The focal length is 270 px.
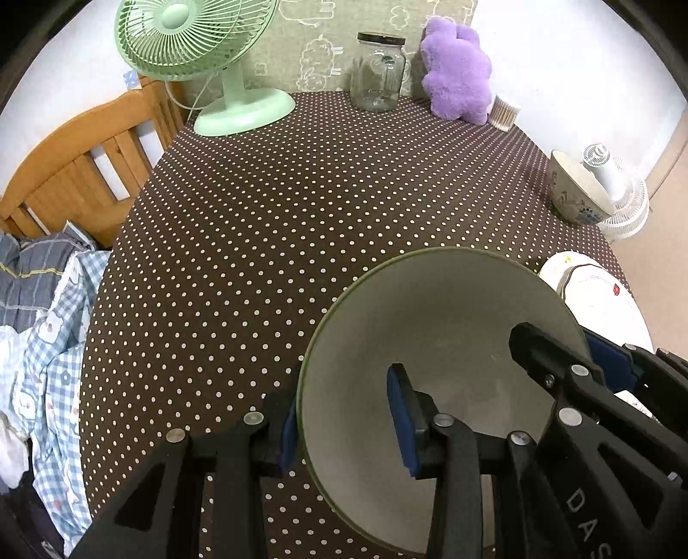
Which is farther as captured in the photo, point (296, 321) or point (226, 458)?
point (296, 321)

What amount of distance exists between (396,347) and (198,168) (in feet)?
1.02

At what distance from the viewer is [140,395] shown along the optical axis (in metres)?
0.14

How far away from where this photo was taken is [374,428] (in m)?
0.12

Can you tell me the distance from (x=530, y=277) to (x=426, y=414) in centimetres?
7.9

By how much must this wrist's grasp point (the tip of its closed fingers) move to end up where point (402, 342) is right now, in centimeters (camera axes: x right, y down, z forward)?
(2.9, -1.3, 0.1)

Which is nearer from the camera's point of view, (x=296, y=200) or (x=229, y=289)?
(x=229, y=289)

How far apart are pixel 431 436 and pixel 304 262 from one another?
16.4cm

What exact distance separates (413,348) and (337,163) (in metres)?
0.23

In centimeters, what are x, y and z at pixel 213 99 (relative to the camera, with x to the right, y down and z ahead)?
(-26.6, -39.9, 36.3)

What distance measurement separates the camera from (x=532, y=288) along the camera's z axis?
101 millimetres

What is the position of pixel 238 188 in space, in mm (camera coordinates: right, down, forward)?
(-113, -116, 243)

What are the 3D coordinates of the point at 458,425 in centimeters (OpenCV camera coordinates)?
(3.3, 3.8, 6.8)

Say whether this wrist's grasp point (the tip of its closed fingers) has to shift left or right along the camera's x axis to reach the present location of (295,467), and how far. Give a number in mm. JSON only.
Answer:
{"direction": "left", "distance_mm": 31}

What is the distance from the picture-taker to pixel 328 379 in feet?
0.33

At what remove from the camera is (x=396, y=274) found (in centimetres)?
11.4

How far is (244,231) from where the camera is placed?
0.22 metres

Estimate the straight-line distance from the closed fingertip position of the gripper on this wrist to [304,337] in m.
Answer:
0.06

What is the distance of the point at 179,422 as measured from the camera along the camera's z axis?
142 millimetres

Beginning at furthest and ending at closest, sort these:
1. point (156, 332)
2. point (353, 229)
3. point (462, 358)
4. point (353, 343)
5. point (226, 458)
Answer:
point (353, 229), point (156, 332), point (462, 358), point (353, 343), point (226, 458)

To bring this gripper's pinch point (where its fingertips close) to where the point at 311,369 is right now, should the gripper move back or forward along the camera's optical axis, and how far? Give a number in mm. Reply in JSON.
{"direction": "back", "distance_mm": 38}

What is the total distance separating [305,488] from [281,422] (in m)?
0.10

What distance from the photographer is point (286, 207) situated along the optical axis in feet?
0.76

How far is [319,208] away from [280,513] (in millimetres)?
245

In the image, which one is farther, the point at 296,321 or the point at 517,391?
the point at 296,321

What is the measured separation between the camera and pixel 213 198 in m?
0.24

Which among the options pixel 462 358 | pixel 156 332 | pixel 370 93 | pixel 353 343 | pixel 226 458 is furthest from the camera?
pixel 370 93
